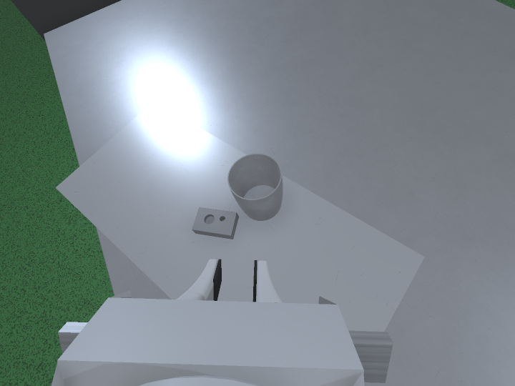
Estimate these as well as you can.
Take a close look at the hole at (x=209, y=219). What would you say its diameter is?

2 cm

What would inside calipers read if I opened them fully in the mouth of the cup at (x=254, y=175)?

8 cm

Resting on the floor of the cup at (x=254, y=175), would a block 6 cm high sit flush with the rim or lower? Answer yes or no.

yes

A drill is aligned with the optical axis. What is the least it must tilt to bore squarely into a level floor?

29 deg

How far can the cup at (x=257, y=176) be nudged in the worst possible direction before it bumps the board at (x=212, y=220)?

1 cm

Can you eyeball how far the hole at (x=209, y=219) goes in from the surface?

1 cm

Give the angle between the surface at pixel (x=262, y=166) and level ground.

88 deg

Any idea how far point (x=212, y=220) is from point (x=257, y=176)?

11 cm

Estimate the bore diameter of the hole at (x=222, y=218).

1 cm

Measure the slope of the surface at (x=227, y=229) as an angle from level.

0 deg

